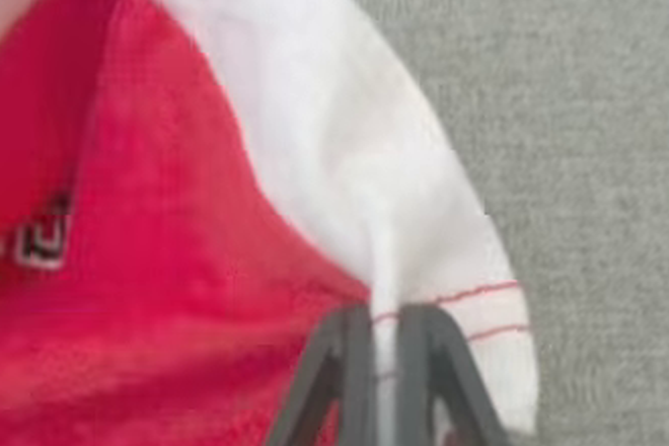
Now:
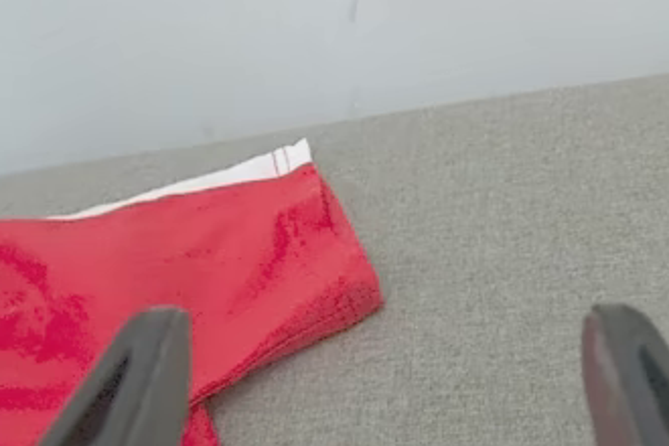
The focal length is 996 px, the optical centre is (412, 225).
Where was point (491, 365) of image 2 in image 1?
hidden
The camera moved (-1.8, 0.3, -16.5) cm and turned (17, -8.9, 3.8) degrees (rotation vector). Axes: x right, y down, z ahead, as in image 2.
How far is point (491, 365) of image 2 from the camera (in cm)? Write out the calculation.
Match in image 1: hidden, so can't triangulate
Estimated depth ≈ 31.5 cm
